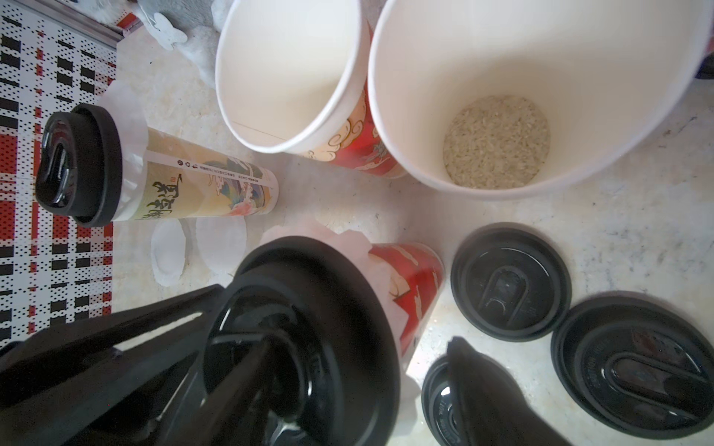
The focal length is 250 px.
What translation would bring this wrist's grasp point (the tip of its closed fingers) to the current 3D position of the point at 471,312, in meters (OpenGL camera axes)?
(0.095, -0.024, -0.118)

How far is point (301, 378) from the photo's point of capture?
0.078 meters

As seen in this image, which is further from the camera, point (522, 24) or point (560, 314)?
point (560, 314)

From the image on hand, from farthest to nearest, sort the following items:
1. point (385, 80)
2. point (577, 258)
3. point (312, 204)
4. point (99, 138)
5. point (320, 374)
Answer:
point (312, 204) > point (577, 258) > point (99, 138) > point (385, 80) > point (320, 374)

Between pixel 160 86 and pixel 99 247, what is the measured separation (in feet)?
1.251

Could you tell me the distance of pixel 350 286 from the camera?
0.083 m

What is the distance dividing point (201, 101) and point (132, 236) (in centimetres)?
29.6

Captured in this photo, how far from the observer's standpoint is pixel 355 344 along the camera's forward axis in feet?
0.258

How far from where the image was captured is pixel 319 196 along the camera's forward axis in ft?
0.995

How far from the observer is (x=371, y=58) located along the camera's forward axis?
9.3cm

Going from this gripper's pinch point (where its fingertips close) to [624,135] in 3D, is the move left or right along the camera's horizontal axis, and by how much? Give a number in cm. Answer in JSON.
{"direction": "right", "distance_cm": 6.8}

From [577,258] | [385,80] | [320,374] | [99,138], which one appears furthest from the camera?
[577,258]

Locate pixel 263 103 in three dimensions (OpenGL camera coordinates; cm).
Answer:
(-5.9, 6.7, -15.4)

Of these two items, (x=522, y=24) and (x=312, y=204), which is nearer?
(x=522, y=24)

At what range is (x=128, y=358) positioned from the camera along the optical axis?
99 mm

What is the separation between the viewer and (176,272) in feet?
1.399

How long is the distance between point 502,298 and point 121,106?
325 millimetres

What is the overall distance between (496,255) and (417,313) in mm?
119

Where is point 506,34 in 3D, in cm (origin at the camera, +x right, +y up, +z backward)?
(6.9, 8.1, -11.7)

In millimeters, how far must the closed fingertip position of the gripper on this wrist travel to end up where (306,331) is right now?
29

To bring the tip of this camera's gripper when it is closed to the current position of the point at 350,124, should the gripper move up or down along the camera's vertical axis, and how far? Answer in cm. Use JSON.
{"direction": "up", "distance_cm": 9.5}

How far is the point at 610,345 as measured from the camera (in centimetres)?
17.5

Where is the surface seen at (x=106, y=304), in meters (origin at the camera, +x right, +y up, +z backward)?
(-0.589, -0.186, -0.580)

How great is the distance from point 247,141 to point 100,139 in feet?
0.475

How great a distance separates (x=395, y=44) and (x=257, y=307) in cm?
10.9

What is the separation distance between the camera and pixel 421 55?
115mm
